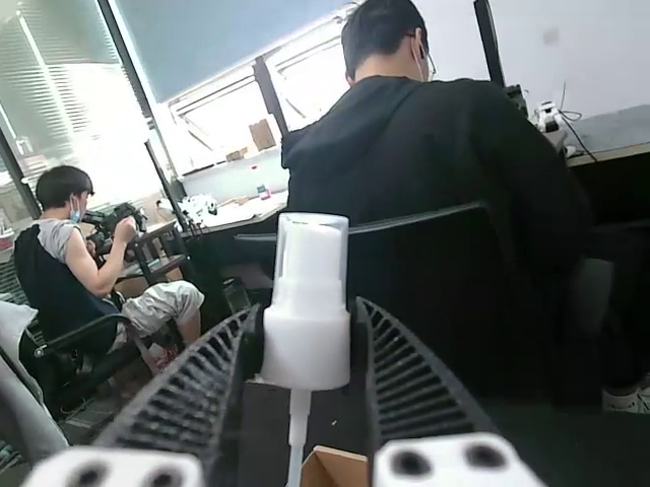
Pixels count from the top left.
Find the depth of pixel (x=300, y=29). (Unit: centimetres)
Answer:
210.6 centimetres
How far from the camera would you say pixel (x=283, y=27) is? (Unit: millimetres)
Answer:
2132 millimetres
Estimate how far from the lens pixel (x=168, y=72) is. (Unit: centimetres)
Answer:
254.2 centimetres
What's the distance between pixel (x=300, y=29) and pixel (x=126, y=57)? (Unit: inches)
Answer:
45.4 inches
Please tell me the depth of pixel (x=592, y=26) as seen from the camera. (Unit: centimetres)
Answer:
154.9 centimetres
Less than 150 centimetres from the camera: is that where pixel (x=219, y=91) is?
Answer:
No
